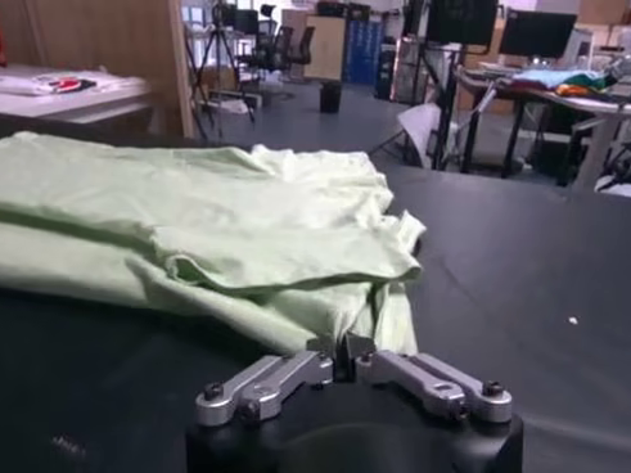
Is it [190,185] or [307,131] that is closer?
[190,185]

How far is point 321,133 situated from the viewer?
423.3 cm

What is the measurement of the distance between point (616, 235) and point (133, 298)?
454 mm

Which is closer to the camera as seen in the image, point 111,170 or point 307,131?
point 111,170

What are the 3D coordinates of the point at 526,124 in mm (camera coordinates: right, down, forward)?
(2010, -1073, 4015)

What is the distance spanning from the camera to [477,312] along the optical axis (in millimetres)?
296

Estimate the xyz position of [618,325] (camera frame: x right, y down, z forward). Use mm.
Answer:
(213, 62, 291)

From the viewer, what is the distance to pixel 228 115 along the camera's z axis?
4669 millimetres

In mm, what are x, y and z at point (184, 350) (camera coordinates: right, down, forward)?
(-77, 67, 249)

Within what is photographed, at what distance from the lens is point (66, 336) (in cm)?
25.4

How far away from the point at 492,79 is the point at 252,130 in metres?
2.473

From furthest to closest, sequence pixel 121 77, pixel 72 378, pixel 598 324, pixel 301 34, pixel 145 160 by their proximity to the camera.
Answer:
1. pixel 301 34
2. pixel 121 77
3. pixel 145 160
4. pixel 598 324
5. pixel 72 378

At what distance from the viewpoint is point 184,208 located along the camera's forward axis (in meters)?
0.402

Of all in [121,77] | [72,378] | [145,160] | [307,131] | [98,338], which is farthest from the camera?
[307,131]

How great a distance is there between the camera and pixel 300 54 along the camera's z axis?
6746 millimetres

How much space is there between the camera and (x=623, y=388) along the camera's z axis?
23.8cm

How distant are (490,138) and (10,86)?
3.914m

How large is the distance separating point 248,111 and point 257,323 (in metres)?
4.782

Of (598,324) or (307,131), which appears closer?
(598,324)

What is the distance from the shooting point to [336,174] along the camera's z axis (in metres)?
0.532

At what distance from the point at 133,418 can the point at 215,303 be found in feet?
0.238

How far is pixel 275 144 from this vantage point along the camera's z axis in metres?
3.743

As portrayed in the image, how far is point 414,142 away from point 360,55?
4.777 meters
